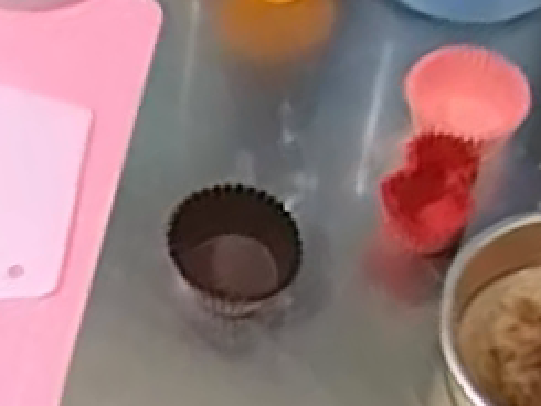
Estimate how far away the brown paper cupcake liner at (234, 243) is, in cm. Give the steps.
Endpoints: (166, 251), (303, 251)
True span ≈ 6.0 cm
Apparent span = 303 - 166 = 137 px
Focal length ≈ 1340 px
Distance from the camera = focal length * true span / apparent span = 1340 * 6.0 / 137 = 58.7 cm
